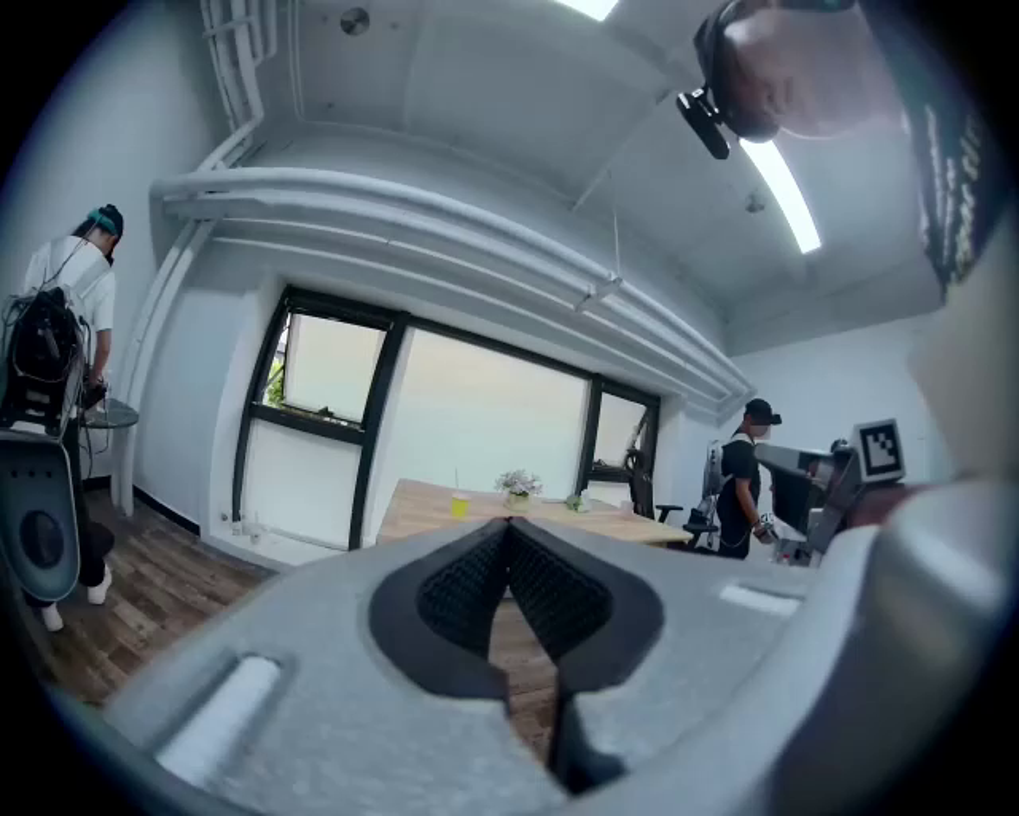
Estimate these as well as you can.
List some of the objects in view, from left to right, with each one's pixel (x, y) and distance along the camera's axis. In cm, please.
black framed window: [325, 367], 148.7 cm
yellow cup: [459, 507], 88.5 cm
white flower bouquet: [518, 483], 110.4 cm
black framed window: [621, 418], 240.5 cm
black office chair: [640, 485], 141.0 cm

